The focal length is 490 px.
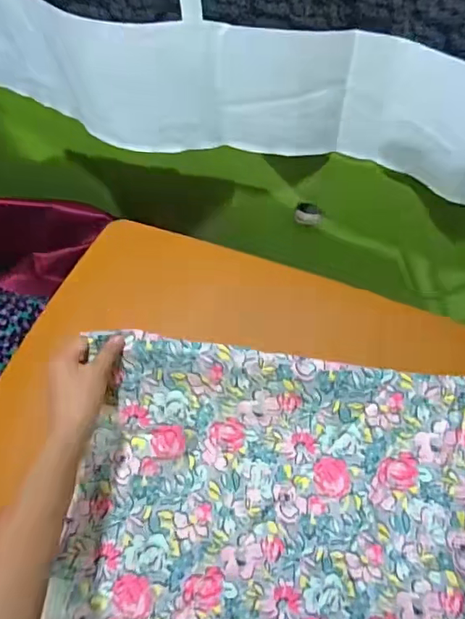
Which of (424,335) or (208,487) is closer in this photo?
(208,487)

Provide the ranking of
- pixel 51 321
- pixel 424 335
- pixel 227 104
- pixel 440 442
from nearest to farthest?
pixel 440 442 < pixel 51 321 < pixel 424 335 < pixel 227 104

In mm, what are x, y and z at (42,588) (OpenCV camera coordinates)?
(-145, 216, 367)

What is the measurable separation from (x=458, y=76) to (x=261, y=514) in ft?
2.134

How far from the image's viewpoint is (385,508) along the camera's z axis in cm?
51.2

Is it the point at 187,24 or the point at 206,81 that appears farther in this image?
the point at 206,81

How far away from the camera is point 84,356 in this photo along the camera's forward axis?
516 mm

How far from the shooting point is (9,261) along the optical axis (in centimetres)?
119.7

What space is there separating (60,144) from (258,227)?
51.1 cm

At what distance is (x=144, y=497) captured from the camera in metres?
0.554

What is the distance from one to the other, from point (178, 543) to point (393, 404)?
28.5cm

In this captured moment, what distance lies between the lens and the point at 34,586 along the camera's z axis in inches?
14.02

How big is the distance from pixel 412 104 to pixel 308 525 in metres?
0.638

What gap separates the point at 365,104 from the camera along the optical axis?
2.651 feet

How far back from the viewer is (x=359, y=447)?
0.528 m

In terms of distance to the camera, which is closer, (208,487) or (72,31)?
(208,487)

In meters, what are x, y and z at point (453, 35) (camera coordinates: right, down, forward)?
(0.297, -0.362, 0.663)

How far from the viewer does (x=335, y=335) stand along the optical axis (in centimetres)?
83.9

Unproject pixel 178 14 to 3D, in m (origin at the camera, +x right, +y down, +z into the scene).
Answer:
(-0.073, -0.415, 0.737)

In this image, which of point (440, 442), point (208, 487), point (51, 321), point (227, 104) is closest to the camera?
point (440, 442)

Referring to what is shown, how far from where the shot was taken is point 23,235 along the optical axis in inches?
46.91

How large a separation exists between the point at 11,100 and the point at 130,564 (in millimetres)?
1021

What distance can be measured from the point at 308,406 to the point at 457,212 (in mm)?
769
